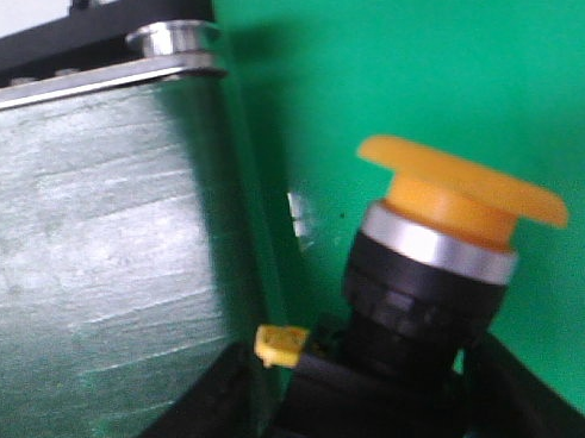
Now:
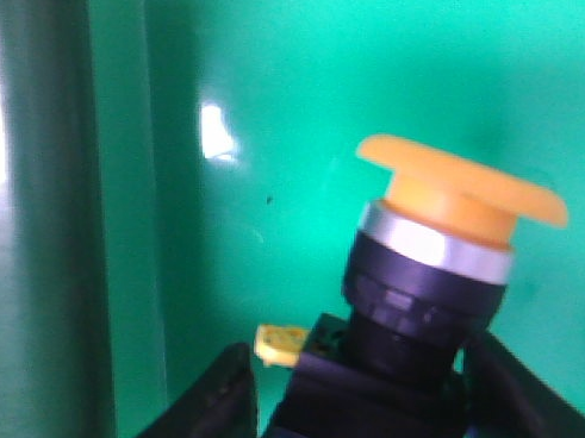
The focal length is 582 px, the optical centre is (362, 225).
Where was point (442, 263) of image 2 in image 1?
moved
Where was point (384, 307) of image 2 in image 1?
moved
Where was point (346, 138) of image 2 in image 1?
hidden
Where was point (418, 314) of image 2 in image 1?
moved
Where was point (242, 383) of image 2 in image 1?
on the gripper
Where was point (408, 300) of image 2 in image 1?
moved
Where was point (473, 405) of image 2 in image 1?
on the gripper
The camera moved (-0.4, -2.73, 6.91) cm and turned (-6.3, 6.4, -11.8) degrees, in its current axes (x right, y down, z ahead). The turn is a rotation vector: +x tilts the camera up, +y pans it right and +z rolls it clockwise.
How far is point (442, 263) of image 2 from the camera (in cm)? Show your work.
Same point in image 1: it moved, so can't triangulate
Depth ≈ 9.6 cm
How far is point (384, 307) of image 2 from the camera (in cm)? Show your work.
Same point in image 1: it moved, so can't triangulate
Depth ≈ 9.9 cm
